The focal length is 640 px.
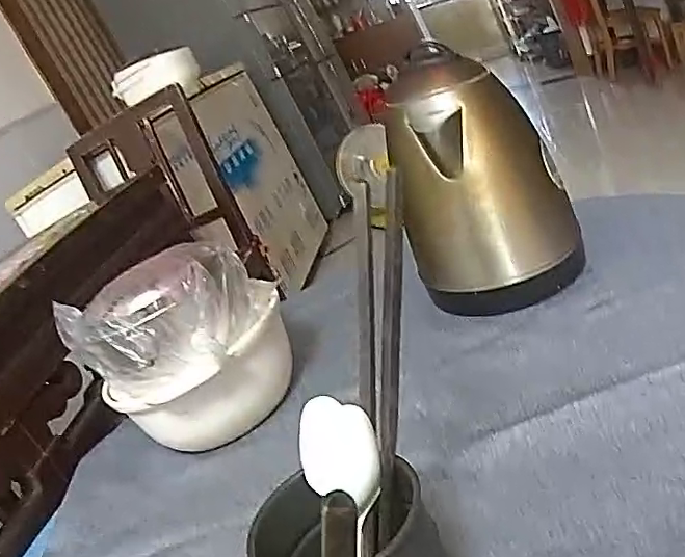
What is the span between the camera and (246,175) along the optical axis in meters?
2.248

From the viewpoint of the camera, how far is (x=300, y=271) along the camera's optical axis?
95.41 inches

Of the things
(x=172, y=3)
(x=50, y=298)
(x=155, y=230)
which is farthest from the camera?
(x=172, y=3)

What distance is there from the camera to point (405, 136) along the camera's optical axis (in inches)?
20.57

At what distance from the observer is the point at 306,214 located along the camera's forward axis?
2.689m

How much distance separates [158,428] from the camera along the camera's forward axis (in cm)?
52.5

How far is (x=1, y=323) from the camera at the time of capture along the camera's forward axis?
0.621 meters

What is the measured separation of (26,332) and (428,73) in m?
0.493

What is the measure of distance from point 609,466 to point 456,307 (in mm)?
244

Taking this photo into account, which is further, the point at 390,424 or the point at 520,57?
the point at 520,57

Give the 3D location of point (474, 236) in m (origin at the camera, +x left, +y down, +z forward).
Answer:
(-0.107, -0.038, 0.524)

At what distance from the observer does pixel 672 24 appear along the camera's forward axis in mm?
3599

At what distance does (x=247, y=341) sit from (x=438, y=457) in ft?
0.600

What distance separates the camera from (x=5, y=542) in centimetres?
53.3

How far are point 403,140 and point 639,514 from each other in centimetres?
34.2

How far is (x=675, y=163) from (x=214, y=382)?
2.351 m

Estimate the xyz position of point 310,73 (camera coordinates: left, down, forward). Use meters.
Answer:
(0.161, -1.113, 3.294)

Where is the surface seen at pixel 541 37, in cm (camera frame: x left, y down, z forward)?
(-145.1, -192.6, 449.3)

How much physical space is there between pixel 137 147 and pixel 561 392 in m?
1.456

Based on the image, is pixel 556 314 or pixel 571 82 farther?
pixel 571 82

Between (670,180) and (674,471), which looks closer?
(674,471)

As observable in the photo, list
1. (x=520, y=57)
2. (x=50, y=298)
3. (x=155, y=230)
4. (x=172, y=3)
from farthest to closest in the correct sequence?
(x=520, y=57)
(x=172, y=3)
(x=155, y=230)
(x=50, y=298)

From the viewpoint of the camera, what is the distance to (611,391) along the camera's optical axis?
0.396 metres
